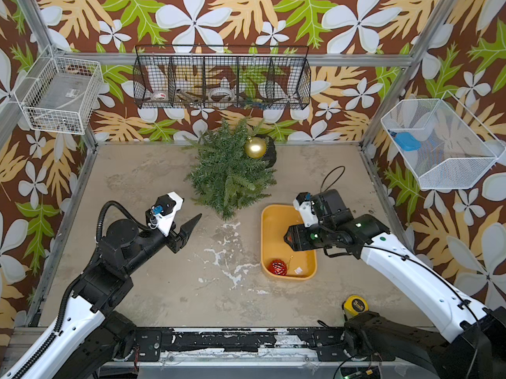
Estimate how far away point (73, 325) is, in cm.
47.5
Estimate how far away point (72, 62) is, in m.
0.926
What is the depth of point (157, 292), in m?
0.848
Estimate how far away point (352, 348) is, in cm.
66.6
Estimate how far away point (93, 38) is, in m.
0.906
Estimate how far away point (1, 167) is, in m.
0.732
